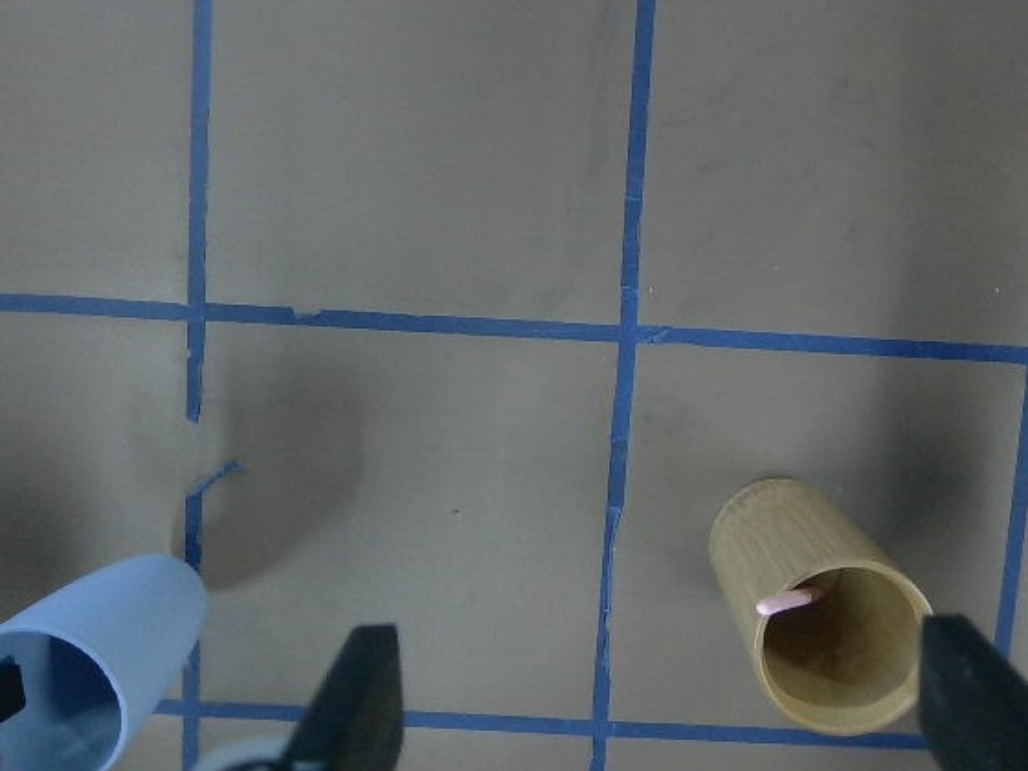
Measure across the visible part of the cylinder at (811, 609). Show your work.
Actual size ≈ 13.9 cm
Opposite edges: (719, 512), (906, 709)
Size in the image = sqrt((906 - 719)^2 + (709 - 512)^2) = 272 px
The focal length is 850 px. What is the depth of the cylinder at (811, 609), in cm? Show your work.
Distance = focal length * actual size / size in the image = 850 * 13.9 / 272 = 43.4 cm
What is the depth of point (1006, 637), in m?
0.512
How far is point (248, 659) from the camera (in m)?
0.508
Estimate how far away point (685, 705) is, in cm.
51.4
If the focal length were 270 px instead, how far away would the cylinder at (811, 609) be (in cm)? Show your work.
Distance = focal length * actual size / size in the image = 270 * 13.9 / 272 = 13.8 cm
